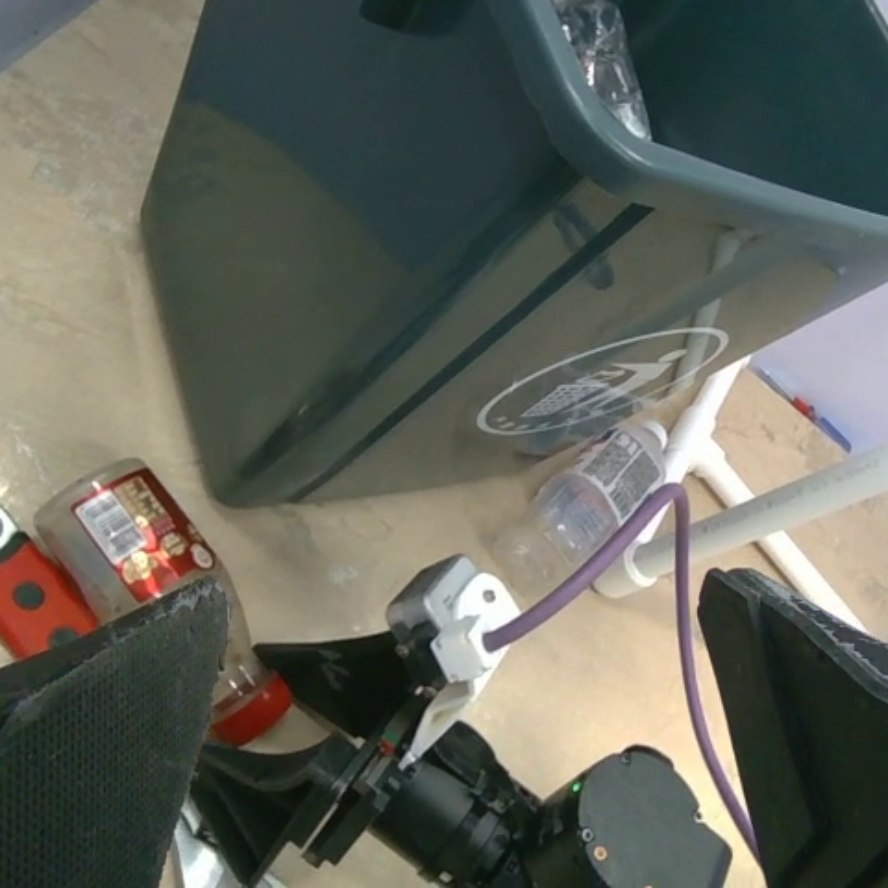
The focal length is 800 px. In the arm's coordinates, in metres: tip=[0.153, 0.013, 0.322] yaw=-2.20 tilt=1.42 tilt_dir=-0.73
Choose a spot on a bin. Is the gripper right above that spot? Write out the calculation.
Bin: pixel (454, 276)
Spot straight below the gripper: (111, 786)
Error right in the picture ≈ 0.018 m
Error up in the picture ≈ 0.125 m
Picture right, in the arm's axes = (cos(yaw), sin(yaw)) = (cos(-2.20), sin(-2.20)) = (-0.589, -0.808)
Picture up, in the arm's axes = (-sin(yaw), cos(yaw)) = (0.808, -0.589)
Move = error right × picture right + error up × picture up = 0.018 × (-0.589, -0.808) + 0.125 × (0.808, -0.589) = (0.090, -0.088) m
New position = tip + move = (0.153, 0.013) + (0.090, -0.088) = (0.243, -0.075) m
Distance to move = √(0.090² + (-0.088)²) = 0.126 m
Lined up (within 0.02 m)? 0.126 ≥ 0.02, so no
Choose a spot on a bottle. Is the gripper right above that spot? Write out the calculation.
Bottle: pixel (589, 498)
Spot straight below the gripper: (111, 786)
Error right in the picture ≈ 0.249 m
Error up in the picture ≈ 0.203 m
Picture right, in the arm's axes = (cos(yaw), sin(yaw)) = (cos(-2.20), sin(-2.20)) = (-0.589, -0.808)
Picture up, in the arm's axes = (-sin(yaw), cos(yaw)) = (0.808, -0.589)
Move = error right × picture right + error up × picture up = 0.249 × (-0.589, -0.808) + 0.203 × (0.808, -0.589) = (0.017, -0.321) m
New position = tip + move = (0.153, 0.013) + (0.017, -0.321) = (0.170, -0.308) m
Distance to move = √(0.017² + (-0.321)²) = 0.321 m
Lined up (within 0.02 m)? 0.321 ≥ 0.02, so no
